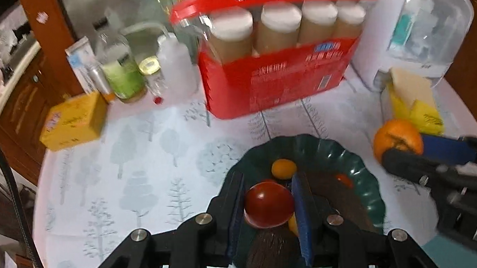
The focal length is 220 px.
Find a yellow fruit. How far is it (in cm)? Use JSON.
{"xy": [283, 169], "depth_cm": 30.1}
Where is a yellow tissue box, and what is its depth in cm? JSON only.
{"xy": [425, 117], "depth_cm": 33.4}
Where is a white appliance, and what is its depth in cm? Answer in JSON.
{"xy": [417, 25], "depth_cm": 36.2}
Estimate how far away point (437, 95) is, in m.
0.46
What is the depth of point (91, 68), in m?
0.34
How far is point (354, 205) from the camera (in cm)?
24.3
